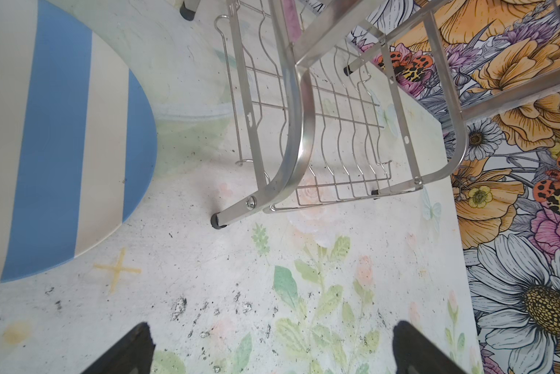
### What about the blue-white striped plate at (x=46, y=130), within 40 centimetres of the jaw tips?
yes

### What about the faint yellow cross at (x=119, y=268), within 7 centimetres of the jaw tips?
no

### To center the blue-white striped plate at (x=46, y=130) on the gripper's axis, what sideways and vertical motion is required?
17.4 centimetres to the left, 4.7 centimetres up

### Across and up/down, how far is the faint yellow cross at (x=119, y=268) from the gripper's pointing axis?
12.6 centimetres to the left, 4.9 centimetres down

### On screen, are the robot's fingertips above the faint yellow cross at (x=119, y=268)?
no

